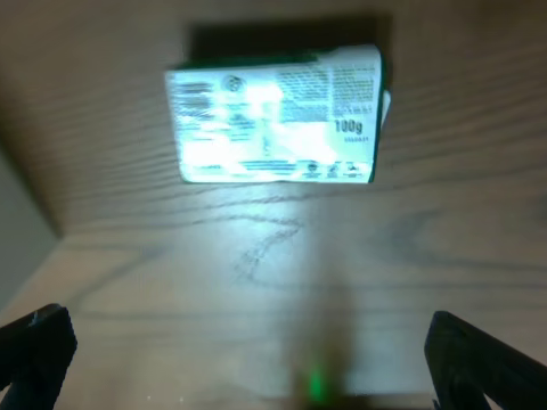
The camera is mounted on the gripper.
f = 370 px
The green packet @ column 278, row 119, left or right of the fingertips, and how much? Answer in centimetres.
1.4 right
Please tell me how far I should go up or down in the gripper's own frame to center on the green packet @ column 278, row 119. Answer in centimetres.
3.9 up
Estimate the distance from the camera to the green packet @ column 278, row 119. Answer in centimetres. Just the number.
15.4
